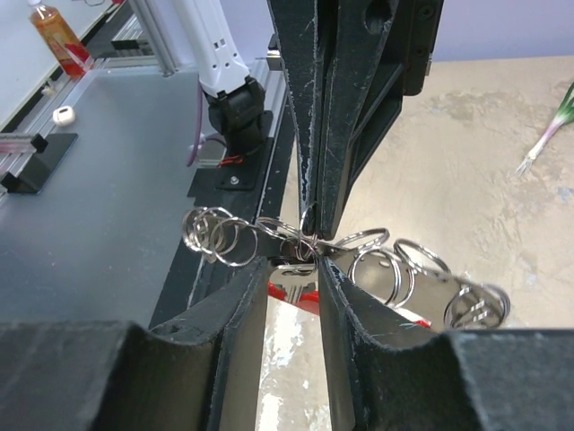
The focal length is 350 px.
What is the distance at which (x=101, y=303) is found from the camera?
0.510 metres

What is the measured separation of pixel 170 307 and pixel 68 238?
0.250 meters

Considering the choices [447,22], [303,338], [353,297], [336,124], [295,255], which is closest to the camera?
[353,297]

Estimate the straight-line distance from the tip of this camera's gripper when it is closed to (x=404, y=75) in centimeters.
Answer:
9.7

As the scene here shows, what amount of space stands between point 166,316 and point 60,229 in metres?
0.284

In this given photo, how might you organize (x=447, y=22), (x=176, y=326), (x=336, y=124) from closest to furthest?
(x=176, y=326) → (x=336, y=124) → (x=447, y=22)

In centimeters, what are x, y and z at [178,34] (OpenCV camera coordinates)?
(-26.2, -42.4, 79.6)

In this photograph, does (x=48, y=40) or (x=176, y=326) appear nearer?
(x=176, y=326)

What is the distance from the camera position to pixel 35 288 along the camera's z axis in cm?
54.2

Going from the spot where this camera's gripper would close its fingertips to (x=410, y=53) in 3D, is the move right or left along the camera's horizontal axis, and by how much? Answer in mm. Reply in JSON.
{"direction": "right", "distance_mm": 51}

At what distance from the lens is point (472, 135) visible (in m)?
0.600

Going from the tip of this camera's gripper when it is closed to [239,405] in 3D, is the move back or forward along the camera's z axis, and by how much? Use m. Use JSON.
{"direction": "back", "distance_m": 0.071}

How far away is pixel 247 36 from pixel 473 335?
33.96 inches

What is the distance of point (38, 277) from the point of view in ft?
1.818

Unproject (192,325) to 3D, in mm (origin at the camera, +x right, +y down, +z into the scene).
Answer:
(-22, 23, 76)

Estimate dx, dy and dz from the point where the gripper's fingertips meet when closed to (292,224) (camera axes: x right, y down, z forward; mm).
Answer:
(-1, -12, 401)

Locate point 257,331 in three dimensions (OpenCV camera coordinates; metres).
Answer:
(-0.011, 0.035, 0.110)

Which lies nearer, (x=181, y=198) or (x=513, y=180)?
(x=513, y=180)

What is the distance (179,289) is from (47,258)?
254 mm

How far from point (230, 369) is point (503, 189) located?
0.572 meters

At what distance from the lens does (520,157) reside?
1.830ft

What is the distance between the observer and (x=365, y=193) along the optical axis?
1.845 feet

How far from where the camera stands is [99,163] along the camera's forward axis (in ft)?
2.271

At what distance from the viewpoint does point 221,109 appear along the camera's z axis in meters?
0.530

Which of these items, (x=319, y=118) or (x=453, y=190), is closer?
(x=319, y=118)

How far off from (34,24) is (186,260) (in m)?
0.714

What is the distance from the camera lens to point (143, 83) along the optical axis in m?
0.834
